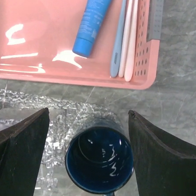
Horizontal alignment with the dark blue mug located at [99, 163] requires moving which way, left or right?
right
Project the fingertip-to-dark blue mug located at [99, 163] vector onto the approach axis: how long is it? Answer in cm.
2.9 centimeters
